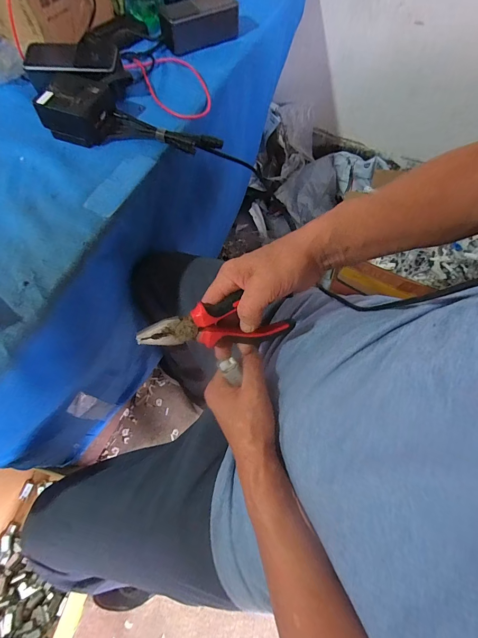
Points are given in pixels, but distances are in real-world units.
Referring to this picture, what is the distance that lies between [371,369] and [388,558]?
0.435 ft

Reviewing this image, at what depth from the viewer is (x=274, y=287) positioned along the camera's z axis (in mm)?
285

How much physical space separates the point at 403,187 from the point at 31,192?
440mm

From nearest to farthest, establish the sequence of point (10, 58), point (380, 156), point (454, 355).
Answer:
1. point (454, 355)
2. point (10, 58)
3. point (380, 156)

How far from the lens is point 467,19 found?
65.5 cm

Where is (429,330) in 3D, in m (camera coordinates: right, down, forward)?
(0.153, 0.010, 0.258)

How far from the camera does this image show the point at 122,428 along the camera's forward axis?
896 mm

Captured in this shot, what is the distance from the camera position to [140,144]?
0.451 metres

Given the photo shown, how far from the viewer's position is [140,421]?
2.969 feet

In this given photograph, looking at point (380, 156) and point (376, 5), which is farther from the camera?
point (380, 156)

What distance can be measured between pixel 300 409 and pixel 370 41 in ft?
2.929

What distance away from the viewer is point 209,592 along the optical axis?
33.6cm

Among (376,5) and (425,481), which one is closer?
(425,481)

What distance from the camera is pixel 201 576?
0.332 m

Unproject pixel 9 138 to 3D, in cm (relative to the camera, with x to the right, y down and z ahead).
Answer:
(-32.7, -25.7, 45.5)

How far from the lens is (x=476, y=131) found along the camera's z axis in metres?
0.826

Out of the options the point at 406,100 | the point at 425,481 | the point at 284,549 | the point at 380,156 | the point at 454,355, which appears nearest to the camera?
the point at 425,481

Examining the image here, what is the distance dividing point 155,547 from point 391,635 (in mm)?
228

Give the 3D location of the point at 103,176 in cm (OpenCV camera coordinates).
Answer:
(-18.1, -19.0, 42.6)

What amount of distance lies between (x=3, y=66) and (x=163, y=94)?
0.804ft

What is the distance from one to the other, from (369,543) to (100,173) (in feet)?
1.626

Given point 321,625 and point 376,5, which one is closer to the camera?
point 321,625

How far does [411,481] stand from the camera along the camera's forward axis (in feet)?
0.663
